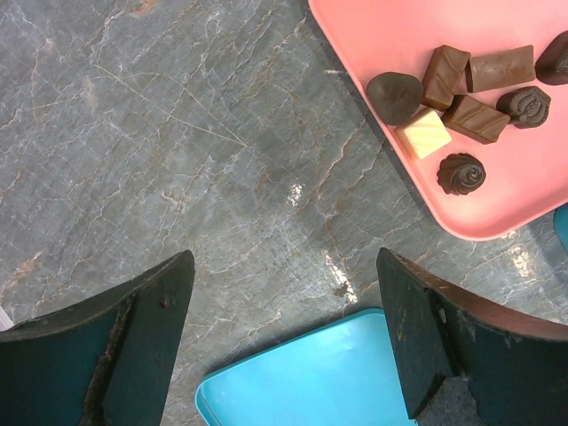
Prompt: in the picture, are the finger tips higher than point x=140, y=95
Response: no

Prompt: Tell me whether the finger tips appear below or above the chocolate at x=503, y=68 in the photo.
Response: below

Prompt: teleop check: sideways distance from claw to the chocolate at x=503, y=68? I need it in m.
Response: right: 0.131 m

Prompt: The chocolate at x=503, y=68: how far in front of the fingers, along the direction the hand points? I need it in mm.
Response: about 118 mm

